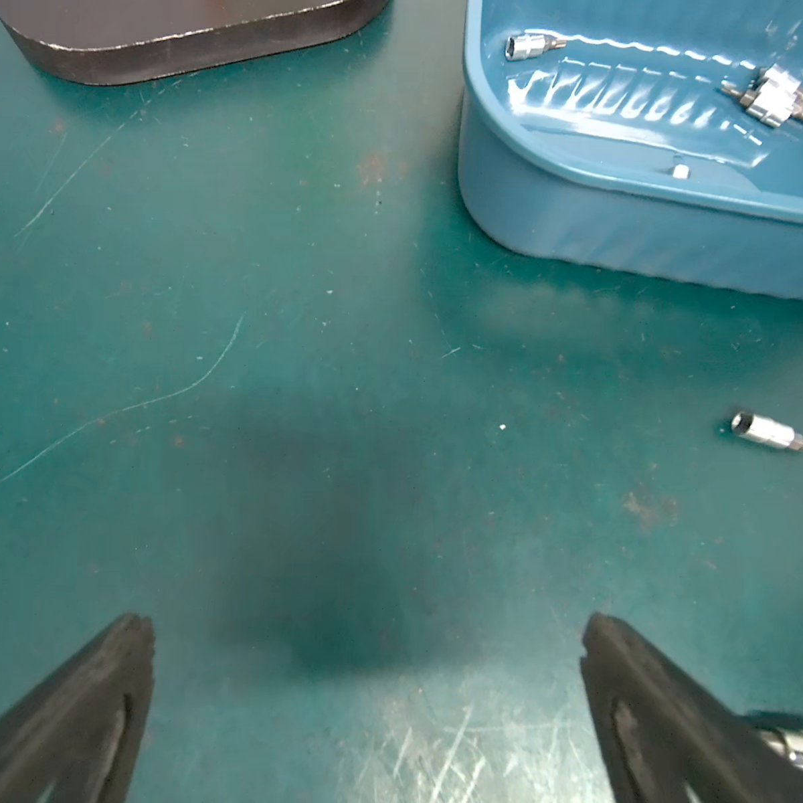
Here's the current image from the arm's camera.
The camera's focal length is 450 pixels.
the blue storage box near 638,230 L/R: right
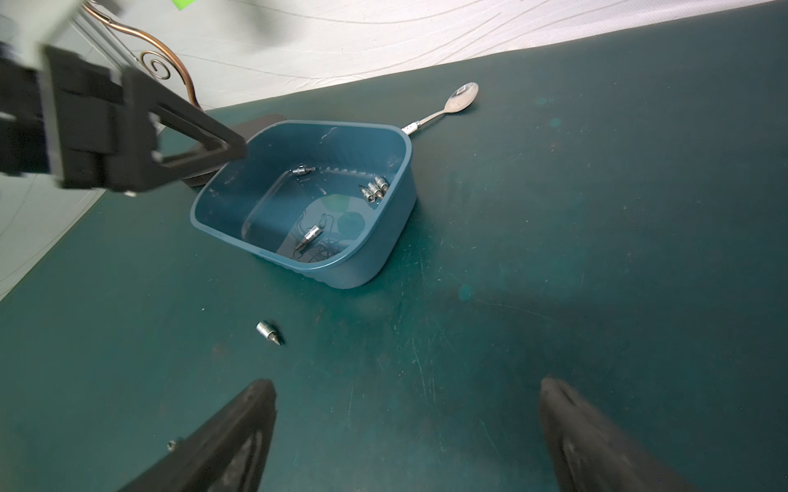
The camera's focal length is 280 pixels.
the box near 375,255 L/R: left
